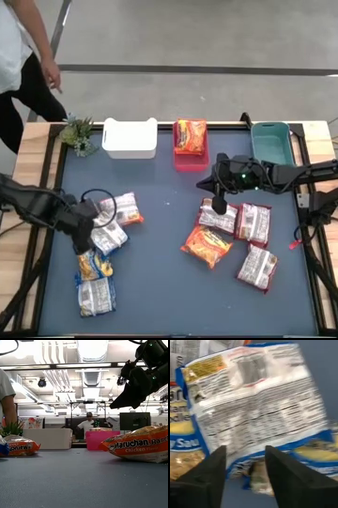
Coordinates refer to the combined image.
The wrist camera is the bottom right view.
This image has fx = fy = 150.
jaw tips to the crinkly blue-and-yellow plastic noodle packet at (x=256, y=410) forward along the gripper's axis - 0.038 meters
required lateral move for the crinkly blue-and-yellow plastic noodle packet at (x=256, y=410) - right
